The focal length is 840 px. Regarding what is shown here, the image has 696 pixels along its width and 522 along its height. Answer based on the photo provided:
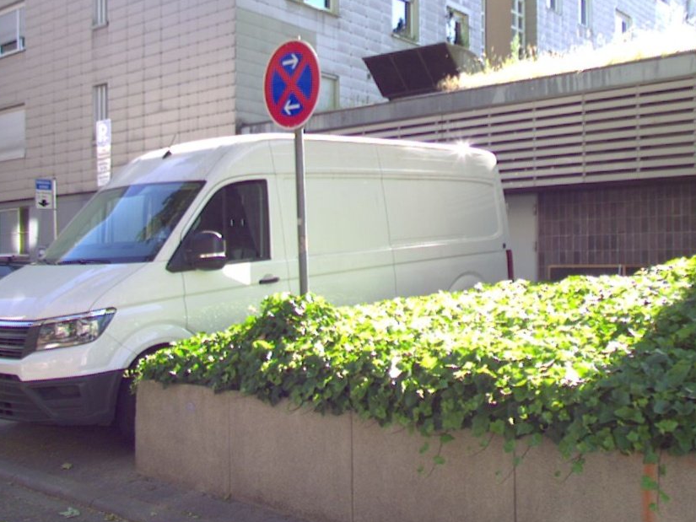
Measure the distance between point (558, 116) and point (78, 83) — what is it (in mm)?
12825

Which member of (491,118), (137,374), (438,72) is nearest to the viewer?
(137,374)

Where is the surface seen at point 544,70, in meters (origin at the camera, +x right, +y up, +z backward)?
(3.16, 2.98, -13.54)

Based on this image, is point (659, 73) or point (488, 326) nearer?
point (488, 326)

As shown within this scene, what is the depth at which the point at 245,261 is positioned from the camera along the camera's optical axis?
712 cm

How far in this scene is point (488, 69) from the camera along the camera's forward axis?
47.7ft

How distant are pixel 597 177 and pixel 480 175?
10.1ft

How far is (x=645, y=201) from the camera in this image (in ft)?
42.4

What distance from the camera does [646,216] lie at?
12.9 m

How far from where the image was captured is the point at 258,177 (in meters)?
7.41

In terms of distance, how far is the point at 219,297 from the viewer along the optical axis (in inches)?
274

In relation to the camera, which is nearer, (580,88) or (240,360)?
(240,360)

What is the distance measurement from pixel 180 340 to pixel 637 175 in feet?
26.1

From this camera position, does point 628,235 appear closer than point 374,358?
No

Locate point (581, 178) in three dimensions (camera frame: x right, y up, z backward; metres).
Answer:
(3.49, 1.21, -12.67)

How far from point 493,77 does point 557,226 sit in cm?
271

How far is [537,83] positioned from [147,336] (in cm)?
858

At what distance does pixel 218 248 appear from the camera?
6.65m

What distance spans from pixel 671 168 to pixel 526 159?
8.96ft

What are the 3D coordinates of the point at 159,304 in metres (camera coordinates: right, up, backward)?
(-1.46, -0.33, -6.49)

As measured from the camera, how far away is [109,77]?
1992 cm

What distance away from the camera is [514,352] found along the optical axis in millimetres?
4206

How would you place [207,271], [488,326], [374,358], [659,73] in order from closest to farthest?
[374,358], [488,326], [207,271], [659,73]
